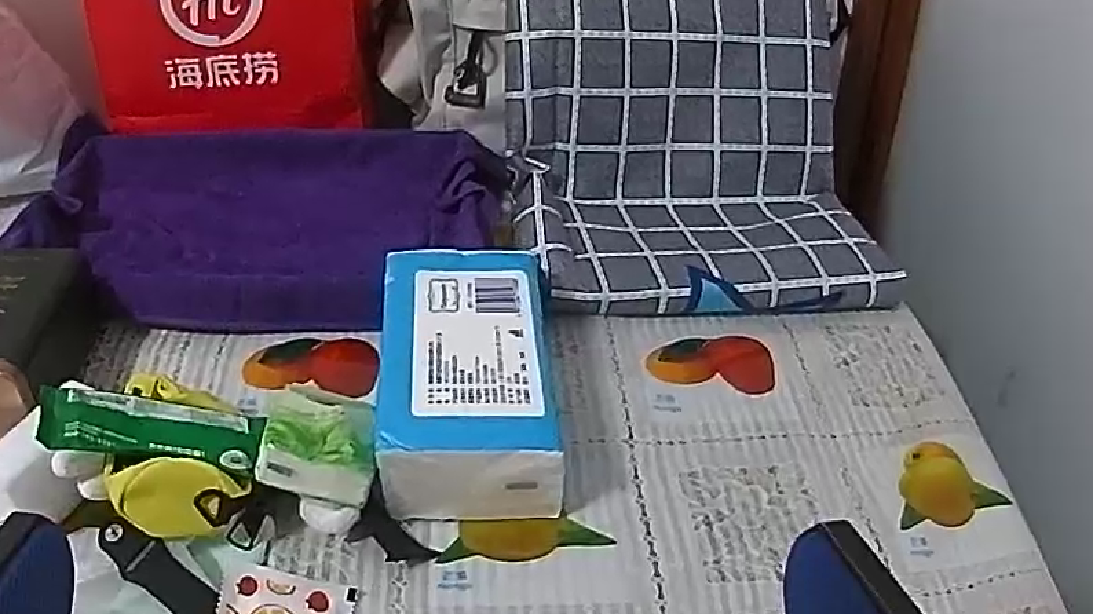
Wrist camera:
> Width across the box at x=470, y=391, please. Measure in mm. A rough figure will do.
88 mm.
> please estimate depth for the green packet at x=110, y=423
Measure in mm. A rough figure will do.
400 mm.
